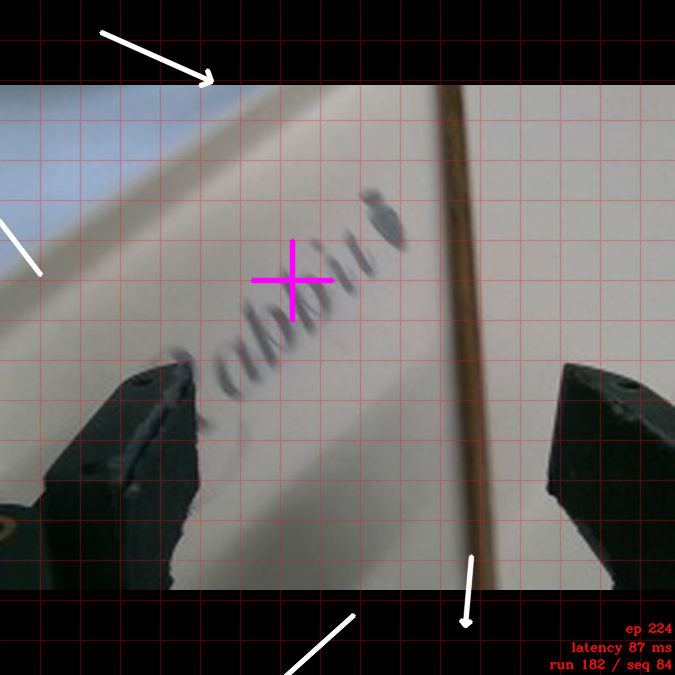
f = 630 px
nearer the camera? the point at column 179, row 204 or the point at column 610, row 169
The point at column 179, row 204
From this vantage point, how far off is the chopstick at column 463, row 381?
About 16.4 centimeters
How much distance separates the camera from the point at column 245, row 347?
About 15.9 centimeters
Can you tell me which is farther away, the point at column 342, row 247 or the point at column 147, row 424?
The point at column 342, row 247
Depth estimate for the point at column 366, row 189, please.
About 18.6 centimeters
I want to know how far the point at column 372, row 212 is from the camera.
About 18.2 centimeters
